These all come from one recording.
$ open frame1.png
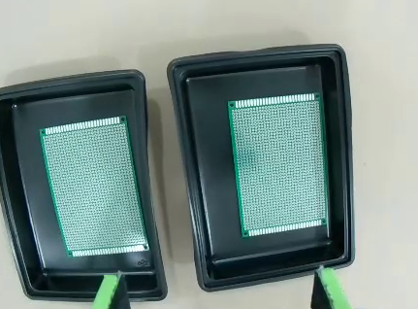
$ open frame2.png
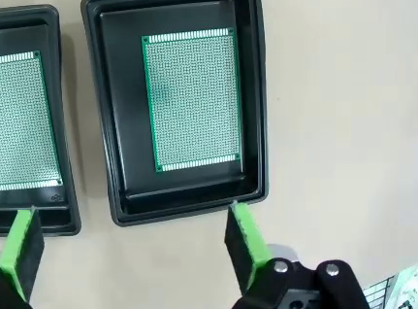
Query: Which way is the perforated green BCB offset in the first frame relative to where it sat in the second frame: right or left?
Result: Right.
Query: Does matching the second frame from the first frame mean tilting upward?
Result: No.
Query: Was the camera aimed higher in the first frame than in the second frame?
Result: Yes.
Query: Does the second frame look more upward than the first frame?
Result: No.
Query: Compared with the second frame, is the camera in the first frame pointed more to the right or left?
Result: Left.
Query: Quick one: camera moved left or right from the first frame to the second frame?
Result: Right.
